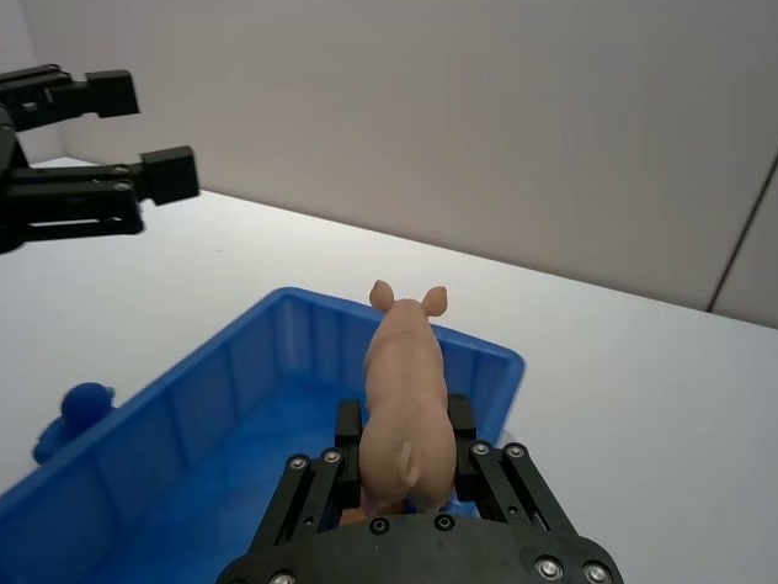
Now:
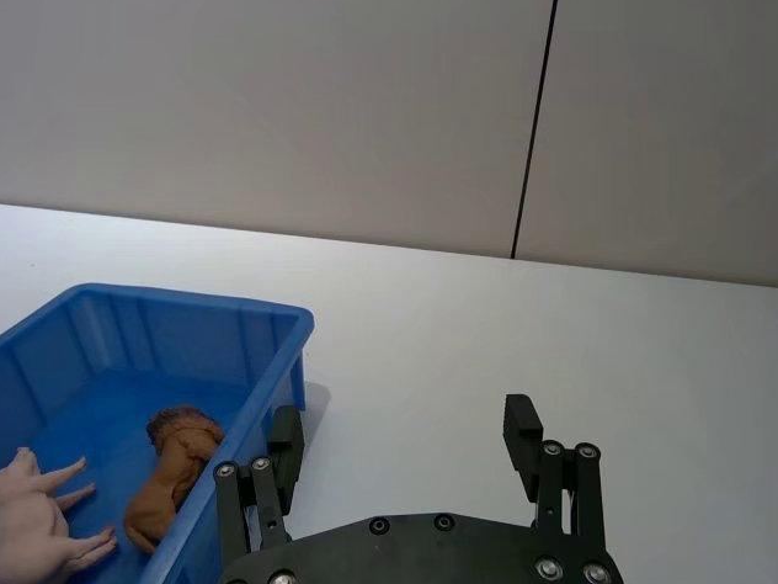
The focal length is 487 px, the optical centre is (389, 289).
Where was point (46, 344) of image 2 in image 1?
[251, 343]
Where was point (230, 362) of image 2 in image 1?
hidden
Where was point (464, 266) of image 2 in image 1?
[658, 315]
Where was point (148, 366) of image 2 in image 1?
[331, 376]
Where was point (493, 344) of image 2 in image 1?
[702, 418]
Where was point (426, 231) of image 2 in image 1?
[614, 268]
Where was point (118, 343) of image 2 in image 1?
[308, 348]
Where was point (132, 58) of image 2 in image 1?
[337, 62]
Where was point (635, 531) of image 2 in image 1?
out of view
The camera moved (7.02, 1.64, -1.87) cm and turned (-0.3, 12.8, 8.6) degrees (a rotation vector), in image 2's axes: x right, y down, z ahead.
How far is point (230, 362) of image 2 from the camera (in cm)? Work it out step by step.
In image 1: hidden, so can't triangulate
Depth ≈ 34.9 cm
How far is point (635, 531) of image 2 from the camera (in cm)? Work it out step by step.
In image 1: out of view, so can't triangulate
Depth ≈ 27.7 cm
